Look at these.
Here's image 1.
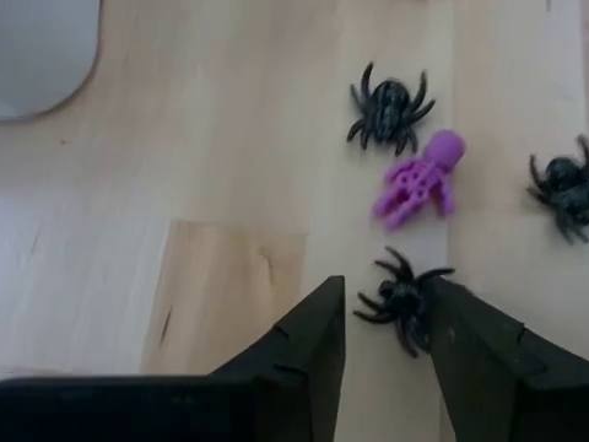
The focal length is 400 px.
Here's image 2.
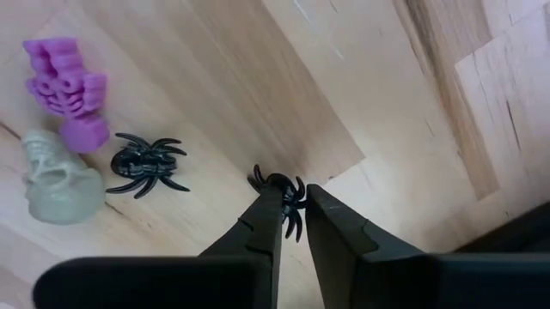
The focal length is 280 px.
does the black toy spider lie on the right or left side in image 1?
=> right
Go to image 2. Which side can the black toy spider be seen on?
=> left
